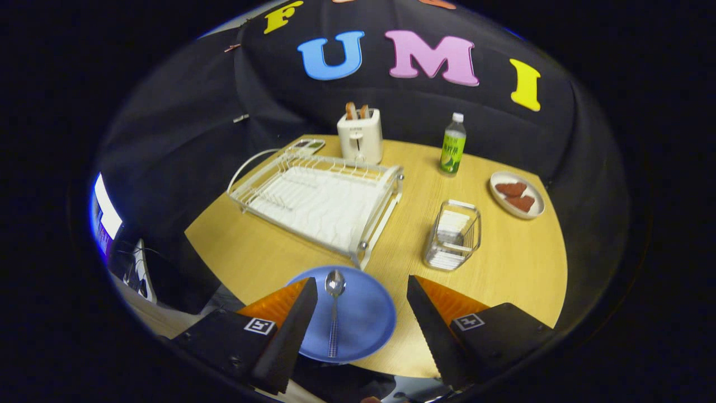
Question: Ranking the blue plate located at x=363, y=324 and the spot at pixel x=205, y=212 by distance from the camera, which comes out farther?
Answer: The spot at pixel x=205, y=212, it's more distant.

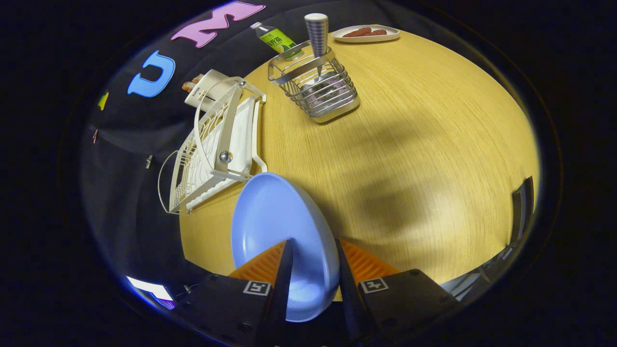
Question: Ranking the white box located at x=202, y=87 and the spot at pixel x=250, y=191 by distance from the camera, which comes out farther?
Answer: The white box located at x=202, y=87, it's more distant.

